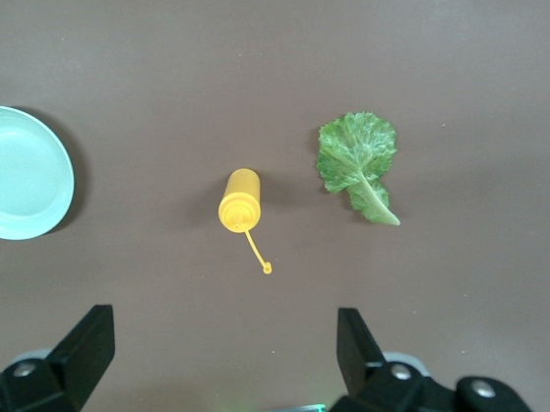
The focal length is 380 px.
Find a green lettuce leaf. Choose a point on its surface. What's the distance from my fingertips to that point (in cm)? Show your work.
Where the fingertips would meet: pixel (229, 316), depth ≈ 16.4 cm
Green lettuce leaf: pixel (357, 150), depth ≈ 53.0 cm
Ahead = object depth - fingertip depth = 53.0 - 16.4 = 36.6 cm
Right of the fingertips ≈ 15.5 cm
Down from the fingertips ≈ -9.7 cm
Straight-line distance = √(ahead² + right² + down²) = √(36.6² + 15.5² + (-9.7)²) = 40.9 cm
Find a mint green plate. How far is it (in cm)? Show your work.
Position in the image: (6, 178)
Edges: (5, 107), (5, 238)
Apparent span = 238 - 107 = 131 px
Physical span ≈ 19.7 cm
Depth = focal length · physical span / apparent span = 380 · 19.7 / 131 = 57.1 cm
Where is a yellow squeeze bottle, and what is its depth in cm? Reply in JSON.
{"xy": [239, 207], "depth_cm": 41.8}
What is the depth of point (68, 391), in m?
0.114
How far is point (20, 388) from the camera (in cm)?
9.8
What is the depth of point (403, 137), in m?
0.543
